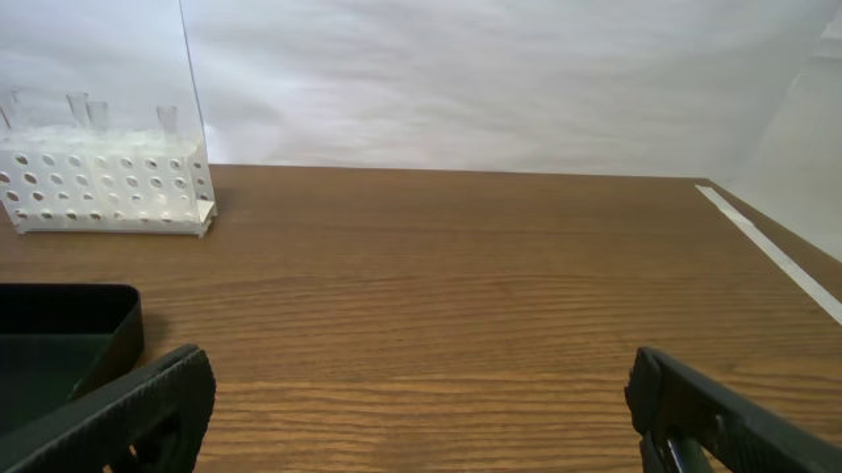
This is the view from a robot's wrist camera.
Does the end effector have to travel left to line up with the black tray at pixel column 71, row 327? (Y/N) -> Y
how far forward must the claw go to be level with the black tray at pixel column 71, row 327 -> 140 mm
